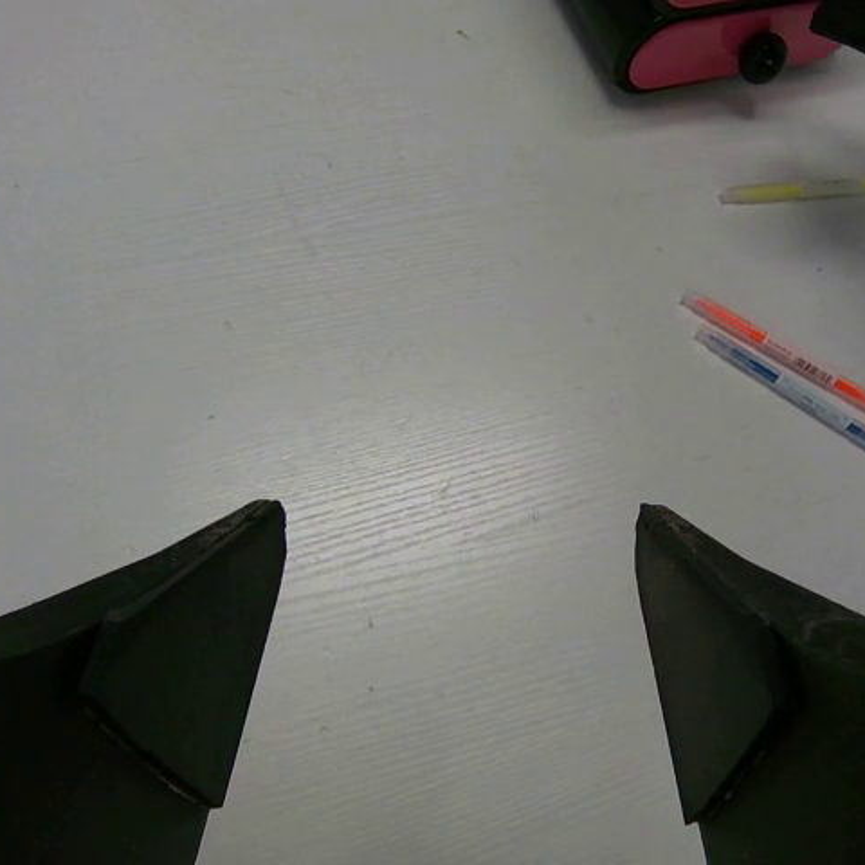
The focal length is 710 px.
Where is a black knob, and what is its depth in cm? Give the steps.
Location: (766, 49)
Opposite edges: (739, 57), (786, 57)
Size in pixels = 786 - 739 = 47 px
True size ~ 2.9 cm
Depth = focal length * true size / size in pixels = 710 * 2.9 / 47 = 43.8 cm
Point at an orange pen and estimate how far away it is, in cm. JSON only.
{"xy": [705, 307], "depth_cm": 41.9}
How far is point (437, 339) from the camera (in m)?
0.389
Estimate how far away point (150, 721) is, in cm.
9.0
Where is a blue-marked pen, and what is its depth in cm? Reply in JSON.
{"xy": [730, 350], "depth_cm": 41.2}
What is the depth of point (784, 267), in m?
0.441
